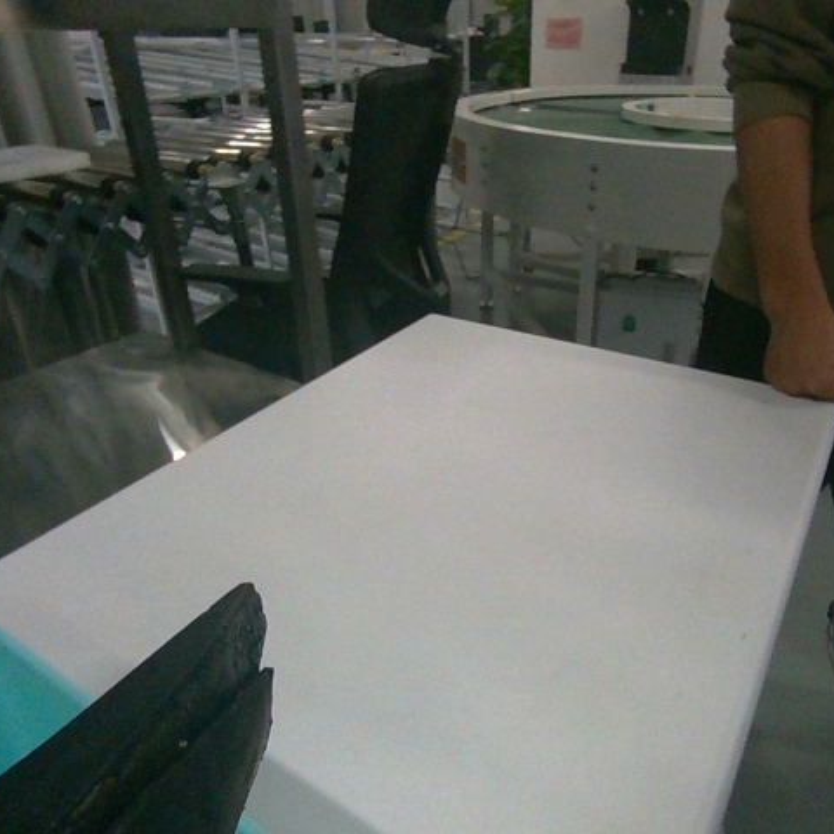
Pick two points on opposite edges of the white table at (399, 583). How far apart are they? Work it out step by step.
True span ≈ 51.0 cm
Edges: (79, 516), (766, 661)
Span in pixels = √((766 - 79)² + (661 - 516)²) = 702 px
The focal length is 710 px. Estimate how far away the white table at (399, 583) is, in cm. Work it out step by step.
Depth = focal length × true span / span in pixels = 710 × 51.0 / 702 = 51.6 cm
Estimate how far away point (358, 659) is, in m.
0.430
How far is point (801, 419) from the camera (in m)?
0.665
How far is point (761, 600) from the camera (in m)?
0.475
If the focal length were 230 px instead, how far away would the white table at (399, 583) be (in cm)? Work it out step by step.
Depth = focal length × true span / span in pixels = 230 × 51.0 / 702 = 16.7 cm
